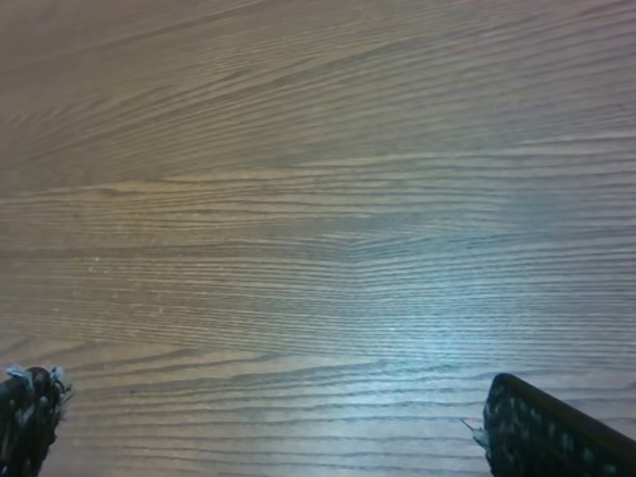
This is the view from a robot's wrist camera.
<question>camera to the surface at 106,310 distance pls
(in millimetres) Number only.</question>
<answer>379</answer>
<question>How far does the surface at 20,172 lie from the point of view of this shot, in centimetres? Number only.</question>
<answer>48.3</answer>
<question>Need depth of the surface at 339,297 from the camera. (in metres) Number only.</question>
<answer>0.327</answer>
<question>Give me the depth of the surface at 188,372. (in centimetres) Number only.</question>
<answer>33.7</answer>
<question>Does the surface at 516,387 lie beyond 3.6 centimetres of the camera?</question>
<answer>yes</answer>
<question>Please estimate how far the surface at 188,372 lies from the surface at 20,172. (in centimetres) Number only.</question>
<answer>34.7</answer>
